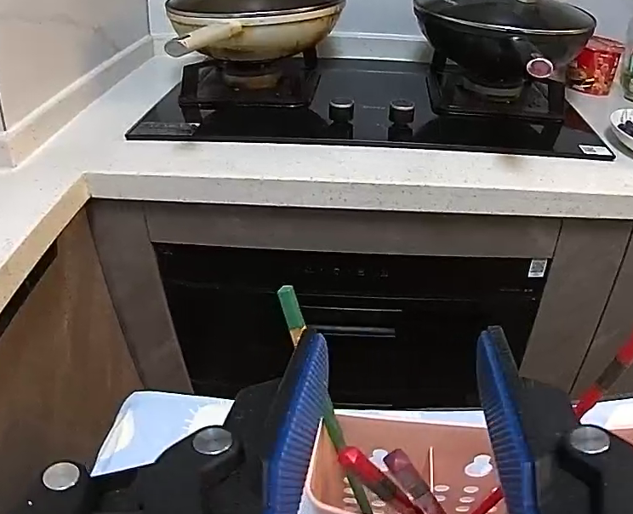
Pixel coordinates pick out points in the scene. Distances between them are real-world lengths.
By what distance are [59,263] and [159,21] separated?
2.368ft

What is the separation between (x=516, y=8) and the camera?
71.6 centimetres

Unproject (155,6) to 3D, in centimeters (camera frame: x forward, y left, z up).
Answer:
(109.3, 39.9, 57.1)

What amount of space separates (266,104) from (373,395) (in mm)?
536

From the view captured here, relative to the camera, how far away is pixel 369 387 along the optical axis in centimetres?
90.3

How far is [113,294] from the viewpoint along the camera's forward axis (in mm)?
826

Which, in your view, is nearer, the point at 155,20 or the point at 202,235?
the point at 202,235

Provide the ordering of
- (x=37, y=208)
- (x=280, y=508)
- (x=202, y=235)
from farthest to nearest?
(x=202, y=235)
(x=37, y=208)
(x=280, y=508)

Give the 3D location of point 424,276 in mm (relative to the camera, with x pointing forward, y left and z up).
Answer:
(745, -156, -30)

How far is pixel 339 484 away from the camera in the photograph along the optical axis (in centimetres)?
27.3

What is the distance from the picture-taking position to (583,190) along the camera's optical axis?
2.046ft

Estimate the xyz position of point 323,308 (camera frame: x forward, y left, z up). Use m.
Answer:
(0.801, -0.010, -0.079)

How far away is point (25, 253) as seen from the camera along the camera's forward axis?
0.553 m

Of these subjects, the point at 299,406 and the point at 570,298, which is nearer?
the point at 299,406

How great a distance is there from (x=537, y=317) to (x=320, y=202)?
1.305ft

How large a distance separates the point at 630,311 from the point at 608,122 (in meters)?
0.345

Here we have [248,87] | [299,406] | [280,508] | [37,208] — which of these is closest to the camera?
[280,508]

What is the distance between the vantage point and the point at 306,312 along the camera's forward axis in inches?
31.87

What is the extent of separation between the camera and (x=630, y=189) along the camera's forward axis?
0.626 m

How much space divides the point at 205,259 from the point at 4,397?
0.360 metres

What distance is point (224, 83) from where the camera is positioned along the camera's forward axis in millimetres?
885

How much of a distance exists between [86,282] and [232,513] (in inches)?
29.31

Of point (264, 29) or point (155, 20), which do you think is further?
point (155, 20)
